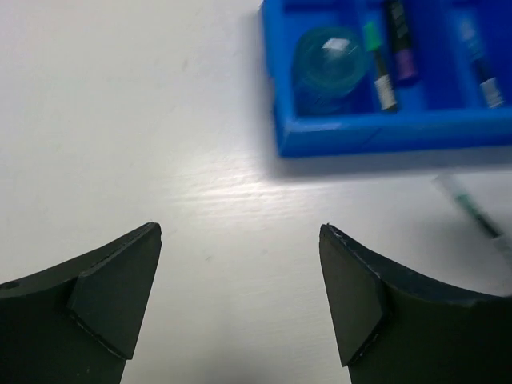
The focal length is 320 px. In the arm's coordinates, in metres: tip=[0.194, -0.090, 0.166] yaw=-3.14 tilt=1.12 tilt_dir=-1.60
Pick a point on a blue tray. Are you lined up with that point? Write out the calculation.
Blue tray: pixel (443, 114)
Spot straight below the gripper: (233, 250)
Error right in the picture ≈ 0.162 m
Error up in the picture ≈ 0.103 m
Picture right, in the arm's axes = (cos(yaw), sin(yaw)) = (cos(-3.14), sin(-3.14)) = (-1.000, -0.002)
Picture up, in the arm's axes = (-sin(yaw), cos(yaw)) = (0.002, -1.000)
Move = error right × picture right + error up × picture up = 0.162 × (-1.000, -0.002) + 0.103 × (0.002, -1.000) = (-0.162, -0.103) m
New position = tip + move = (0.194, -0.090) + (-0.162, -0.103) = (0.032, -0.193) m
Length of the move = √((-0.162)² + (-0.103)²) = 0.192 m
Lined up (within 0.02 m)? 0.192 ≥ 0.02, so no
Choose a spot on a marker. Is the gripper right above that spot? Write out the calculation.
Marker: pixel (374, 43)
Spot straight below the gripper: (233, 250)
Error right in the picture ≈ 0.144 m
Error up in the picture ≈ 0.218 m
Picture right, in the arm's axes = (cos(yaw), sin(yaw)) = (cos(-3.14), sin(-3.14)) = (-1.000, -0.002)
Picture up, in the arm's axes = (-sin(yaw), cos(yaw)) = (0.002, -1.000)
Move = error right × picture right + error up × picture up = 0.144 × (-1.000, -0.002) + 0.218 × (0.002, -1.000) = (-0.144, -0.218) m
New position = tip + move = (0.194, -0.090) + (-0.144, -0.218) = (0.050, -0.308) m
Length of the move = √((-0.144)² + (-0.218)²) = 0.261 m
Lined up (within 0.02 m)? 0.261 ≥ 0.02, so no
